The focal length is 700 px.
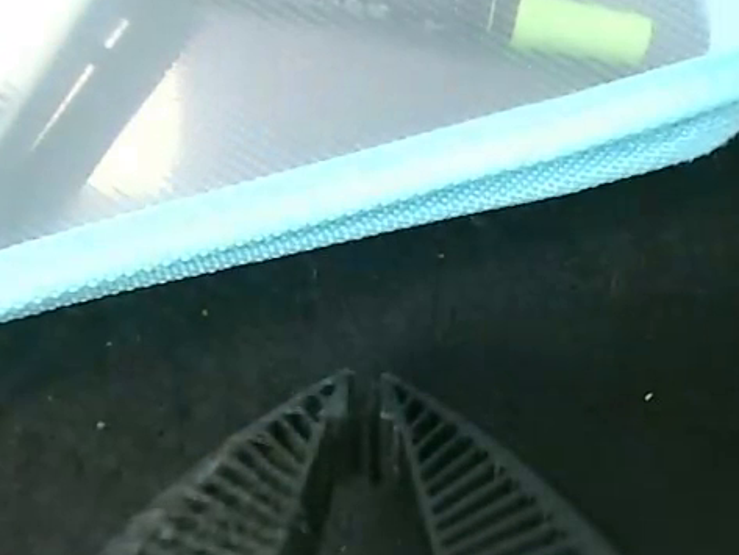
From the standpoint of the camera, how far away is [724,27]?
0.144 metres

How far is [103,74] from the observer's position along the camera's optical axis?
15.7cm

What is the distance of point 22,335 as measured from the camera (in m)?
0.155

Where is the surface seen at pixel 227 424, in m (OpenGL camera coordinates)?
(-0.029, -0.031, -0.149)

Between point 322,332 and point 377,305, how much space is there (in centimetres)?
1.3

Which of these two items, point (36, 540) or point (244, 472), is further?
point (36, 540)

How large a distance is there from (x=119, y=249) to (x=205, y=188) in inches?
0.96

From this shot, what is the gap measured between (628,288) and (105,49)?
0.123 metres

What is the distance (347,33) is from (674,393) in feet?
0.332

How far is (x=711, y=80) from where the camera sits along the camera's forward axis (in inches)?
5.30

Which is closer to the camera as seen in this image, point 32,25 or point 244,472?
point 244,472

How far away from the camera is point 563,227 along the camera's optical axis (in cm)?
14.7

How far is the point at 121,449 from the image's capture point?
0.495 feet

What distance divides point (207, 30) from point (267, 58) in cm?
1.6

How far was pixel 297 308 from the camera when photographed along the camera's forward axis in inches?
5.94

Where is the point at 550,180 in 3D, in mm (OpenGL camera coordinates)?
(38, 20, -144)

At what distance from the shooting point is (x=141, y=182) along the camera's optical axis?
15.4cm

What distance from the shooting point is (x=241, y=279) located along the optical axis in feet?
0.501

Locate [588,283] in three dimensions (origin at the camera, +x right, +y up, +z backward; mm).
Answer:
(46, -1, -146)
